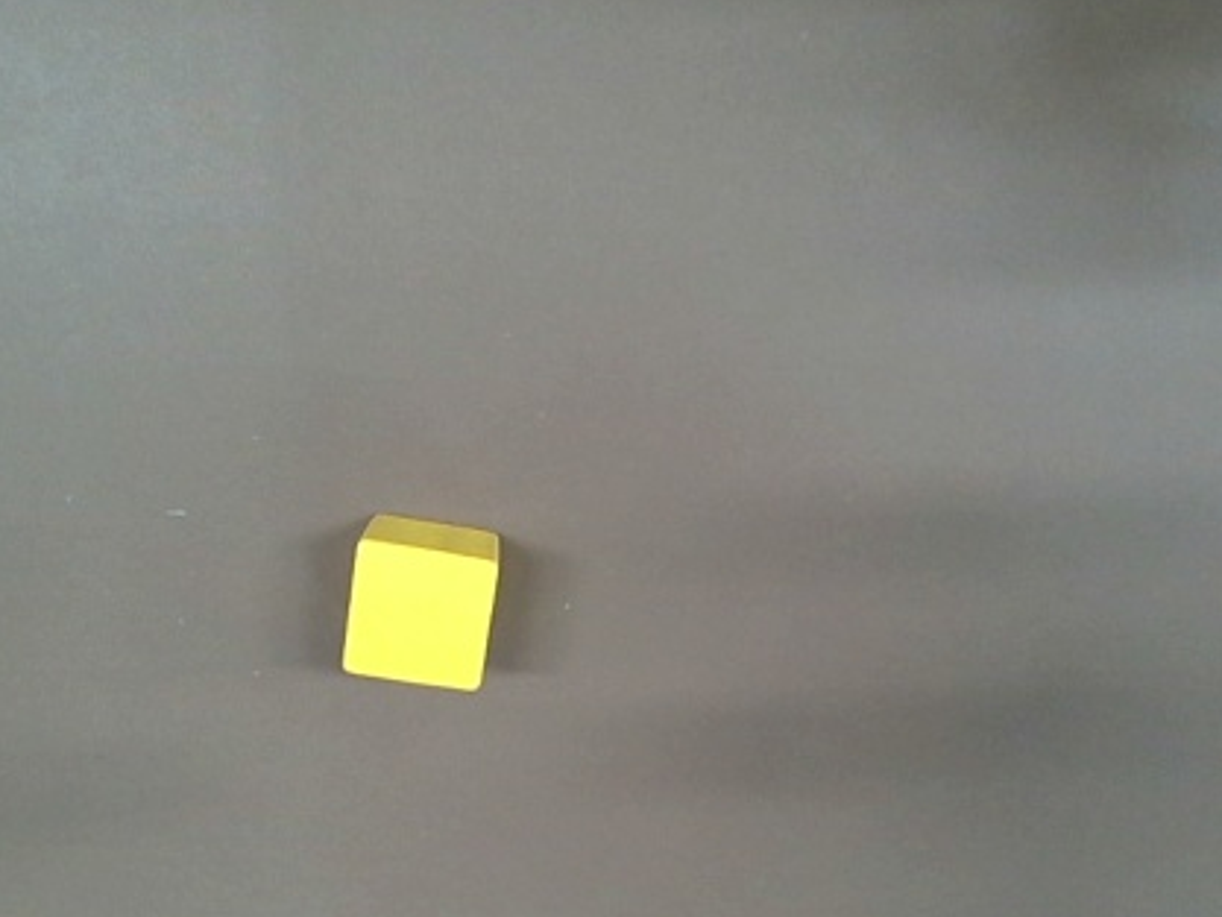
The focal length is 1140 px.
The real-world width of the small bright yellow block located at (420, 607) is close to 0.047 m.
